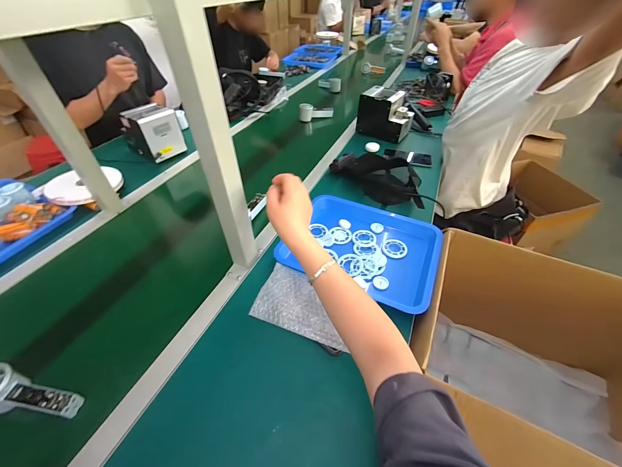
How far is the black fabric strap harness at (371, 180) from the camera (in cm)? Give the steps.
Endpoints: (329, 169), (420, 183)
Physical size ≈ 27.6 cm
Size in pixels = sqrt((420 - 329)^2 + (183 - 169)^2) = 92 px
Focal length ≈ 270 px
Distance from the camera = focal length * physical size / size in pixels = 270 * 27.6 / 92 = 81.0 cm
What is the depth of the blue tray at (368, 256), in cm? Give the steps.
Endpoints: (278, 244), (430, 302)
Physical size ≈ 38.1 cm
Size in pixels = sqrt((430 - 278)^2 + (302 - 244)^2) = 163 px
Distance from the camera = focal length * physical size / size in pixels = 270 * 38.1 / 163 = 63.1 cm
